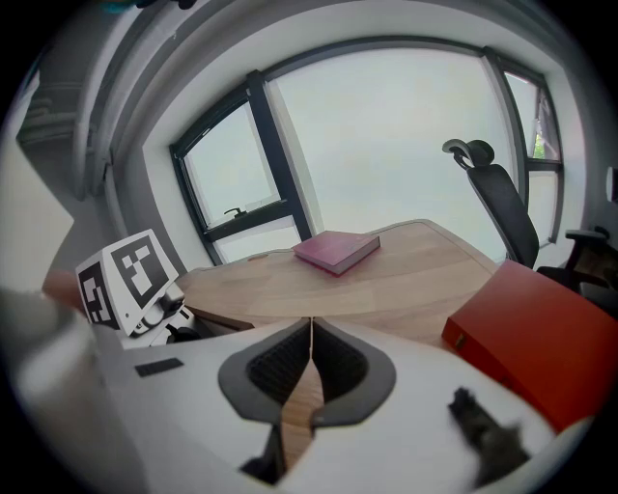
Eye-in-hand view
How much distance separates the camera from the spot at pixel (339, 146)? 72.4 centimetres.
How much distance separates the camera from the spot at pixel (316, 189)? 85.8 centimetres.
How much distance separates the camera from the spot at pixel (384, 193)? 77.6 centimetres.
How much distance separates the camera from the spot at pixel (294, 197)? 80.8 centimetres.
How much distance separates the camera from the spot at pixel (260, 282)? 40.4 centimetres.
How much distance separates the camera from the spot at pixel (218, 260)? 119.5 centimetres.
